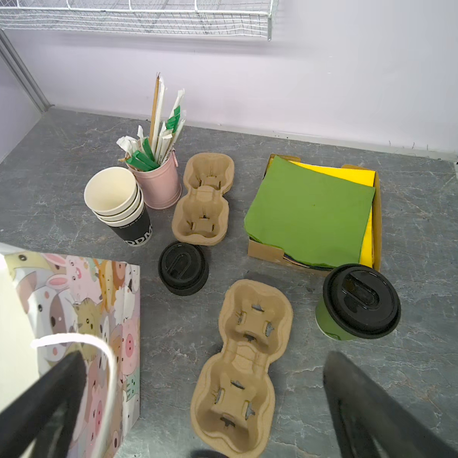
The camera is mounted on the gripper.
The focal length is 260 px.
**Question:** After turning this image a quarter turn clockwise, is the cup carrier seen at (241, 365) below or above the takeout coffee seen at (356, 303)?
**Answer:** Above

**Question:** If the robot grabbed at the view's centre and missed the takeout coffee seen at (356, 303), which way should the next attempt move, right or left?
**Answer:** Right

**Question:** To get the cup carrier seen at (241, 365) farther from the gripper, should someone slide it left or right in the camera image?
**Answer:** Right

